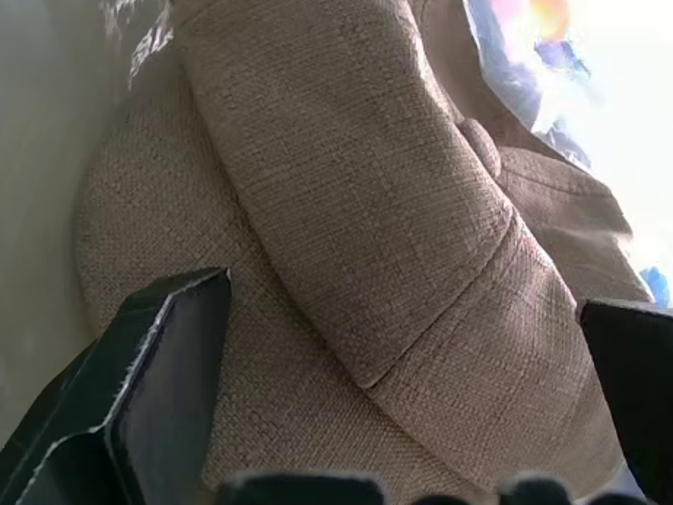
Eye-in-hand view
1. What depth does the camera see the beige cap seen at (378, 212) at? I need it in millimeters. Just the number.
100
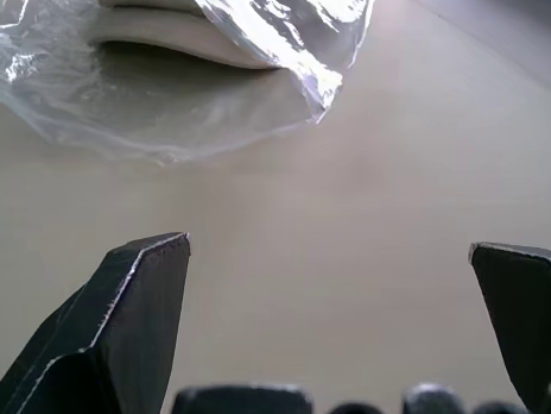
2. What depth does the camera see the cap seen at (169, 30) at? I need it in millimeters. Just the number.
269
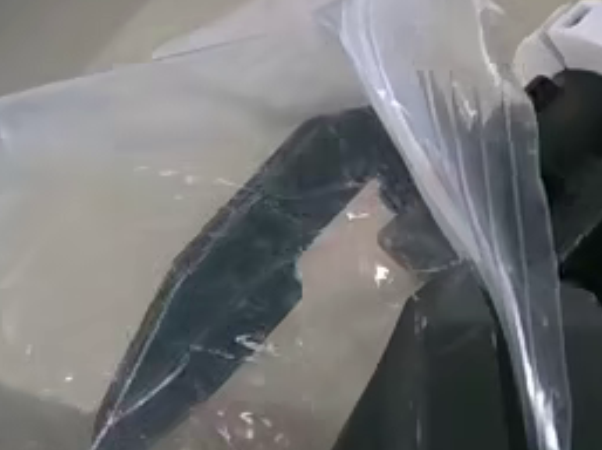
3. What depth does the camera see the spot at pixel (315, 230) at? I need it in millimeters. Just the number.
121
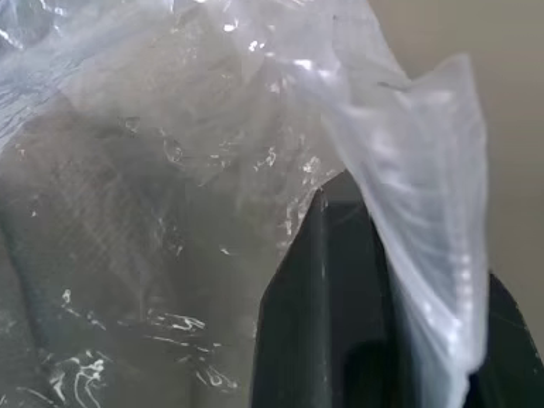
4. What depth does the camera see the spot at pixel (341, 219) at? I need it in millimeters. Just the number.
68
